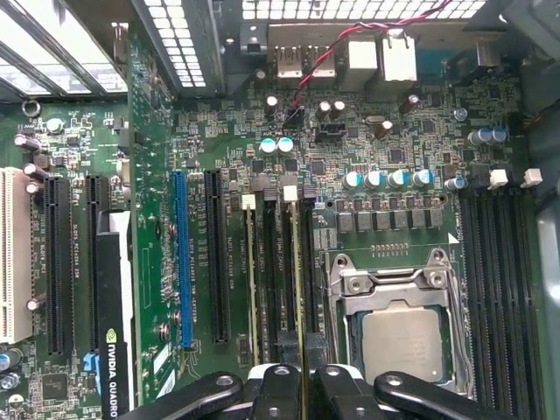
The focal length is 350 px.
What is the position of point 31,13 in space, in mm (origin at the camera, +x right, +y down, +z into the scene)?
(-85, -70, 119)

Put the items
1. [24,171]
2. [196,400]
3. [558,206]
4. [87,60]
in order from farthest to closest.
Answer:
[558,206], [24,171], [87,60], [196,400]

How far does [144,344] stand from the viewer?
0.390 ft

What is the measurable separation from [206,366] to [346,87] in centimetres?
16.9

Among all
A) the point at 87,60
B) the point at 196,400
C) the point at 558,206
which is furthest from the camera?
the point at 558,206

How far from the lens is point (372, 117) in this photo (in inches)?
7.71

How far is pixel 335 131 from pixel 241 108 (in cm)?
5.4

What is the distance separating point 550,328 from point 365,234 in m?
0.121

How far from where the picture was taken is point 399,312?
186 millimetres

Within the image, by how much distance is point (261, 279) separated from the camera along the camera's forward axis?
18.6 centimetres

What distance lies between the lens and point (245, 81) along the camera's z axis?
0.191m

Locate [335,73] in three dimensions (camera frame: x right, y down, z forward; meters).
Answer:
(0.030, -0.076, 0.185)

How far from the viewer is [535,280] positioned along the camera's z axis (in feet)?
0.656

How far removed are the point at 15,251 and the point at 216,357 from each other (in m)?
0.113

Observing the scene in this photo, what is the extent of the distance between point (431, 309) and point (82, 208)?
7.74 inches

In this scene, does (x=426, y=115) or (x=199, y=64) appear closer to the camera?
(x=199, y=64)

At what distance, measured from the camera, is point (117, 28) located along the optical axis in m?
0.123

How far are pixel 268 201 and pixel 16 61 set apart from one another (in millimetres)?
127

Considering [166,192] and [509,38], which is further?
[509,38]

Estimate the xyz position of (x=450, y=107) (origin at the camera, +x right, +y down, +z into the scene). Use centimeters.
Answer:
(10.1, -6.4, 20.3)

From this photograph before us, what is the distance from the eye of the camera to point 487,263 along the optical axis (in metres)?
0.198

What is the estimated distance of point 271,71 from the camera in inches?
7.42

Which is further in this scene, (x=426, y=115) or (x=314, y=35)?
(x=426, y=115)
